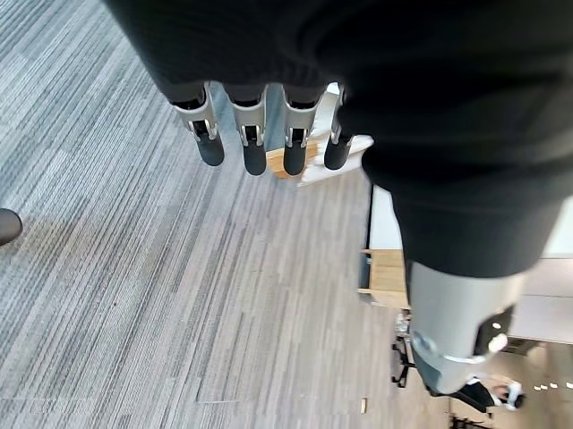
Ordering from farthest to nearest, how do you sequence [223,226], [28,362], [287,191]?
[287,191] > [223,226] > [28,362]

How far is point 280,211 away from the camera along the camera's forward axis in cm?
113.0

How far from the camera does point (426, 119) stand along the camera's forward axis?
61 mm

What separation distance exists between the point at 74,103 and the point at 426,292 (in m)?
0.733

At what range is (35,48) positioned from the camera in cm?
51.9

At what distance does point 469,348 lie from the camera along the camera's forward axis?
0.114 m

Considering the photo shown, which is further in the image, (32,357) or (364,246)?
(364,246)

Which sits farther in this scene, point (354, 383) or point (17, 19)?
point (354, 383)

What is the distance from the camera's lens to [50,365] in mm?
515

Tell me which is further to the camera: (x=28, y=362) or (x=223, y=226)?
(x=223, y=226)

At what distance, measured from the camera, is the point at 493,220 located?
0.071 metres

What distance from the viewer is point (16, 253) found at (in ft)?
1.600

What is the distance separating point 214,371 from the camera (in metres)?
0.813

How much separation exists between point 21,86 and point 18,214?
0.773 ft

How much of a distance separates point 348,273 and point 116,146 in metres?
1.334

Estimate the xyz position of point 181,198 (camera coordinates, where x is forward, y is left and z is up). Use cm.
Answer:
(75.8, 30.1, 8.6)

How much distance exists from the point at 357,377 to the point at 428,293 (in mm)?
1824

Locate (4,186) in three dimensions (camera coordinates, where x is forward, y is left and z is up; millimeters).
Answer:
(479, 497, 76)

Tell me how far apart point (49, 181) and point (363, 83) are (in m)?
0.673

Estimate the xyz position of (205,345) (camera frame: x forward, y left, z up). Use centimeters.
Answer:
(79.5, 24.7, -32.6)

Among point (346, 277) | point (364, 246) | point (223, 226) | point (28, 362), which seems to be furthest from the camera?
point (364, 246)

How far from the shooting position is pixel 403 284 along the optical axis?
5.518 ft

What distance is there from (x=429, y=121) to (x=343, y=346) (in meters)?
1.642
